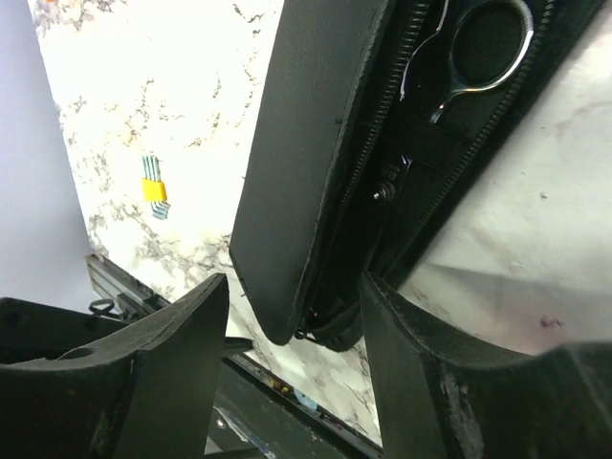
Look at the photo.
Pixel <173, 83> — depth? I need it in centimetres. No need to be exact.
28 cm or so.
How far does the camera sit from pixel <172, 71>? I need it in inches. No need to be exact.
It's 11 in away.
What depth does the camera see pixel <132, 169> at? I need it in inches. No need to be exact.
That's 15 in.
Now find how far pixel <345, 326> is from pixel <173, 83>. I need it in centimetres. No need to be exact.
approx 22 cm
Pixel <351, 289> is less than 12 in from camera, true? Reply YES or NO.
YES
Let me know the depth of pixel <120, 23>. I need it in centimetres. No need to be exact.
The depth is 33 cm.
